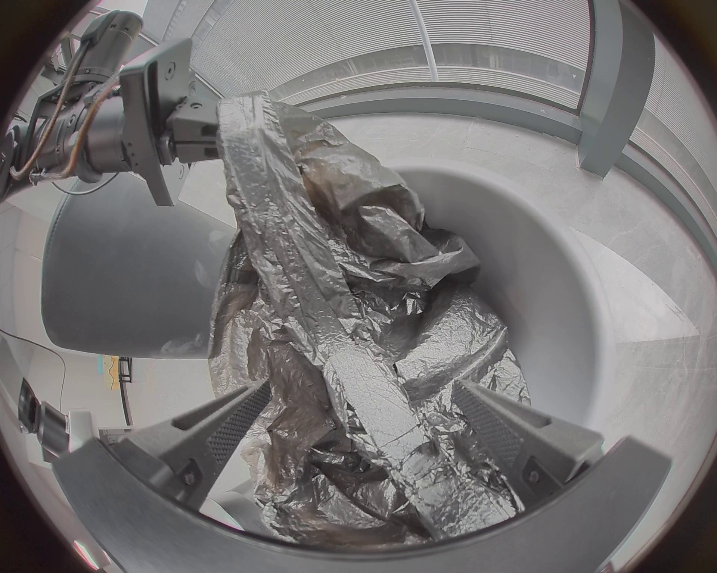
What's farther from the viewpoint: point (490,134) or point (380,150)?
point (380,150)
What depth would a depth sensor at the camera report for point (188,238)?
about 0.238 m
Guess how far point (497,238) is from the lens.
about 0.091 m
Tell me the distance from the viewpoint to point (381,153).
about 0.415 m
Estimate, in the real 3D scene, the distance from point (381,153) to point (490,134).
about 0.262 m
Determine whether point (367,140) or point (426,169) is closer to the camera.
point (426,169)
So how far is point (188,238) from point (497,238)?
about 0.377 m
